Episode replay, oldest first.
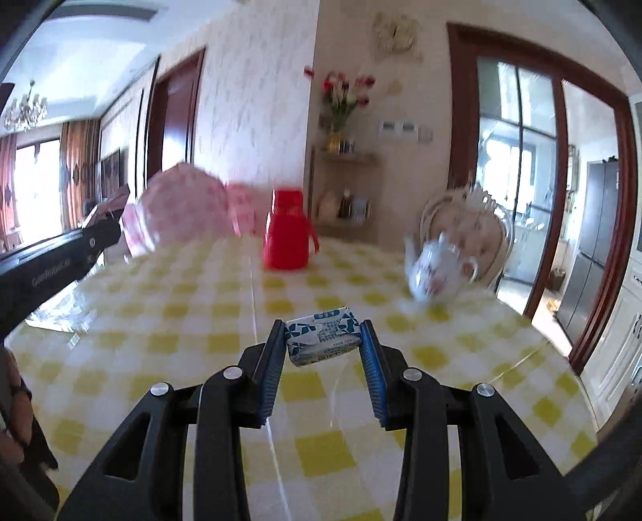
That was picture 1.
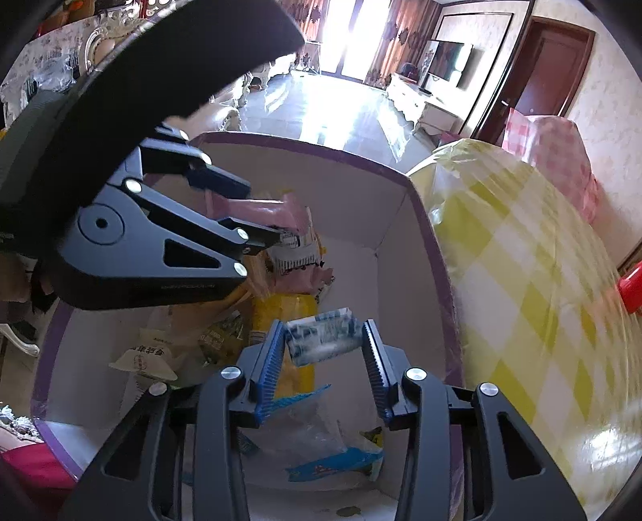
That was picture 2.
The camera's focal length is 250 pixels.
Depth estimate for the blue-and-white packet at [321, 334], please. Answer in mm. 113 mm
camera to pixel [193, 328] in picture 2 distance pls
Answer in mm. 188 mm
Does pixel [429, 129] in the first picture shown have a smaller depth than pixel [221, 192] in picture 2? no
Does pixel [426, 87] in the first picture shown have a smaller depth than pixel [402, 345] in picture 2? no
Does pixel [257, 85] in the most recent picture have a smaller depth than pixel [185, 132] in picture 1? no
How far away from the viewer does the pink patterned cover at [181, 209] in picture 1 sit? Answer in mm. 1108 mm
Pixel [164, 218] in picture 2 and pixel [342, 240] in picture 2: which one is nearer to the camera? pixel [164, 218] in picture 2
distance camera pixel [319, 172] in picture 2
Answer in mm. 252 mm
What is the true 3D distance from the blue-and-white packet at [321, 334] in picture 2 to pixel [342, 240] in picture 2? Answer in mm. 207 mm
